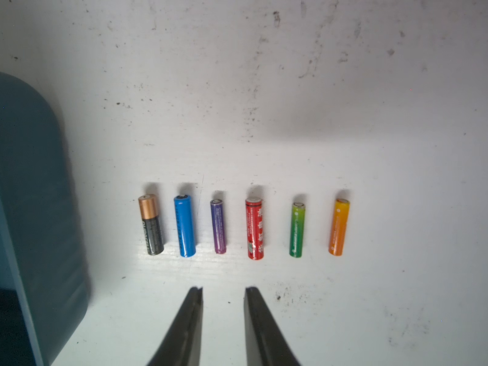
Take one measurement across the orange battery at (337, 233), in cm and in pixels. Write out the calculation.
True size: about 4.4 cm
Edges: (334, 255), (343, 199)
Apparent size = sqrt((343 - 334)^2 + (255 - 199)^2) = 57 px
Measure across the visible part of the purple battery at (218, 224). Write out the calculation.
True size: about 4.5 cm
Edges: (216, 199), (221, 253)
Apparent size = sqrt((221 - 216)^2 + (253 - 199)^2) = 54 px
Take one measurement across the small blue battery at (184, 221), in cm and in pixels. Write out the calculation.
True size: about 5.0 cm
Edges: (182, 195), (188, 257)
Apparent size = sqrt((188 - 182)^2 + (257 - 195)^2) = 62 px
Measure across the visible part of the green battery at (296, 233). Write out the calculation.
True size: about 4.4 cm
Edges: (295, 257), (299, 202)
Apparent size = sqrt((299 - 295)^2 + (257 - 202)^2) = 55 px
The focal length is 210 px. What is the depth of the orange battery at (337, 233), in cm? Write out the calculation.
Distance from the camera = focal length * true size / apparent size = 210 * 4.4 / 57 = 16.2 cm
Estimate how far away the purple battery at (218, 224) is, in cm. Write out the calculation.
Distance from the camera = focal length * true size / apparent size = 210 * 4.5 / 54 = 17.5 cm
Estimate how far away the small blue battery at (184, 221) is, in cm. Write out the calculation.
Distance from the camera = focal length * true size / apparent size = 210 * 5.0 / 62 = 16.9 cm
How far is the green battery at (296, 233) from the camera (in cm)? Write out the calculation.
Distance from the camera = focal length * true size / apparent size = 210 * 4.4 / 55 = 16.8 cm
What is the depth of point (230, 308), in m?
0.199
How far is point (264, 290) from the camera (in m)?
0.191
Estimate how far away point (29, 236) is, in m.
0.132
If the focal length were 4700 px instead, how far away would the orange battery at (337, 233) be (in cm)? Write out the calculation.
Distance from the camera = focal length * true size / apparent size = 4700 * 4.4 / 57 = 362.8 cm
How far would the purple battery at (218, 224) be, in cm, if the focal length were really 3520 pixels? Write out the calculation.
Distance from the camera = focal length * true size / apparent size = 3520 * 4.5 / 54 = 293.3 cm
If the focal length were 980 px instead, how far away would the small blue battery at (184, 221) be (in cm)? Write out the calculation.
Distance from the camera = focal length * true size / apparent size = 980 * 5.0 / 62 = 79.0 cm
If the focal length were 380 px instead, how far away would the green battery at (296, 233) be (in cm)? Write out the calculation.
Distance from the camera = focal length * true size / apparent size = 380 * 4.4 / 55 = 30.4 cm
